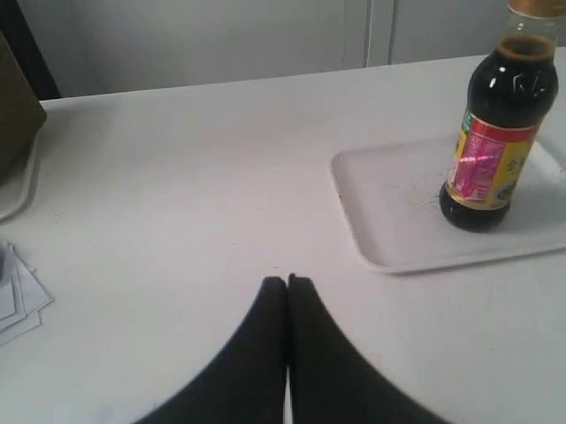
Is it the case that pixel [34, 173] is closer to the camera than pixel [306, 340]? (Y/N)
N
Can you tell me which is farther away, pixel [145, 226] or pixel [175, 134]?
pixel [175, 134]
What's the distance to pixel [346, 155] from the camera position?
22.0 inches
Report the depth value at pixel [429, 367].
13.8 inches
